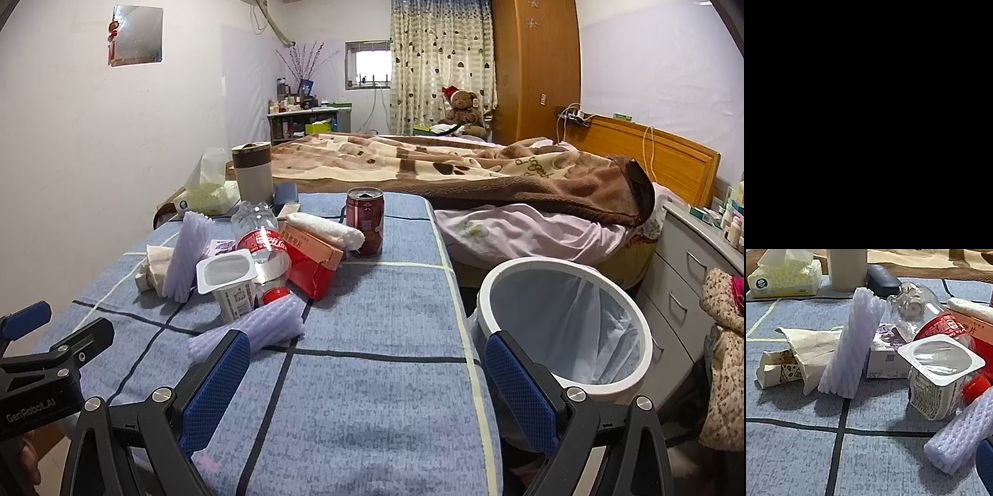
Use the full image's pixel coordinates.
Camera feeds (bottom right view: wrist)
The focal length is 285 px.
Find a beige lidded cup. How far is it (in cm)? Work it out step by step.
Location: (847, 255)
Opposite edges: (826, 258), (867, 254)
Size in pixels = sqrt((867 - 826)^2 + (258 - 254)^2) = 41 px
Physical size ≈ 7.9 cm
Depth = focal length * physical size / size in pixels = 285 * 7.9 / 41 = 54.9 cm
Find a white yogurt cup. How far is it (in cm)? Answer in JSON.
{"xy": [939, 377], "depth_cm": 22.3}
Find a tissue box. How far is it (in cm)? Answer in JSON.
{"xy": [784, 276], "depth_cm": 50.7}
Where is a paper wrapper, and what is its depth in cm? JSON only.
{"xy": [799, 354], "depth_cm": 27.7}
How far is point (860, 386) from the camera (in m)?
0.303
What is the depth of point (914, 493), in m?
0.193
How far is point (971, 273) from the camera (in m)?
0.786
